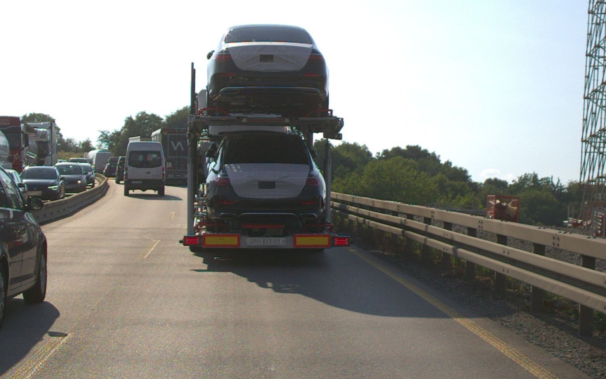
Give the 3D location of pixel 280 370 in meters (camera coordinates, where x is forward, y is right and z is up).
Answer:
(10.16, -0.17, -1.33)

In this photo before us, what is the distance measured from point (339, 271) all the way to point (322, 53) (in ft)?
10.6

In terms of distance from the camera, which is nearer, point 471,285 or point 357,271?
point 471,285

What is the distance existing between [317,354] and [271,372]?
977 mm

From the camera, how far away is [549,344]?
39.2ft

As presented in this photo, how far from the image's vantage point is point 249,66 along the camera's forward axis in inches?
790

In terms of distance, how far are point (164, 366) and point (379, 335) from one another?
271 centimetres

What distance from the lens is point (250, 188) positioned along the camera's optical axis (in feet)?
66.0

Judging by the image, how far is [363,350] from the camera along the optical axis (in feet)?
37.4

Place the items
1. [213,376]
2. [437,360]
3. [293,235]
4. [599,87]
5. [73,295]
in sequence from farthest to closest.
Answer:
1. [599,87]
2. [293,235]
3. [73,295]
4. [437,360]
5. [213,376]

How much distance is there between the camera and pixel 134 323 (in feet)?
43.0

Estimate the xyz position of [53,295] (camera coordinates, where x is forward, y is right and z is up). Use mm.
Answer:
(15562, -2846, -1201)

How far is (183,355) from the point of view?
429 inches

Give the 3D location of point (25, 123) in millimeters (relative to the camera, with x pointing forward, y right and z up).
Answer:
(65110, -13287, 3142)

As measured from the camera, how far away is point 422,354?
437 inches

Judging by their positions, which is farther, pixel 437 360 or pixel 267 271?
pixel 267 271

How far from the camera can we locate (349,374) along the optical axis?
9.97 m

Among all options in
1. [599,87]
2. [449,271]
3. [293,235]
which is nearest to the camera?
[449,271]

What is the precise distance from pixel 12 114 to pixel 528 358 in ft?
186

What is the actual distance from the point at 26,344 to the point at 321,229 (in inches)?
380

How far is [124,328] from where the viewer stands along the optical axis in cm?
1260

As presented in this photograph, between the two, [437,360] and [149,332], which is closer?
[437,360]

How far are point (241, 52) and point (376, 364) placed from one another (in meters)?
10.3
